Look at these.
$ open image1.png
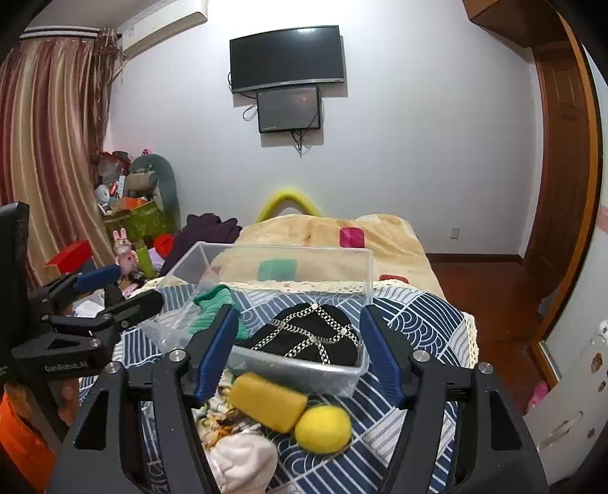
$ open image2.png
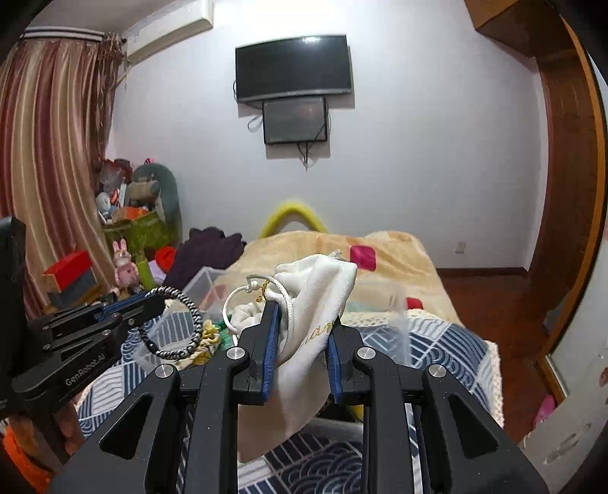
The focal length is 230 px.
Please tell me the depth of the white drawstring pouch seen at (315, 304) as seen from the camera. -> 4.3 inches
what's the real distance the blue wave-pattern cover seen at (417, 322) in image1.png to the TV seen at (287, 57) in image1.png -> 61.7 inches
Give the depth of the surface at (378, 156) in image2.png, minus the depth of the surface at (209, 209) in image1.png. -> -15.2 inches
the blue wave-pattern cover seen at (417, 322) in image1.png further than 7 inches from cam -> Yes
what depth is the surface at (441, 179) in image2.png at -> 51.9 inches
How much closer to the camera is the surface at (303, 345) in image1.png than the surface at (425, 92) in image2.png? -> 34.8 inches
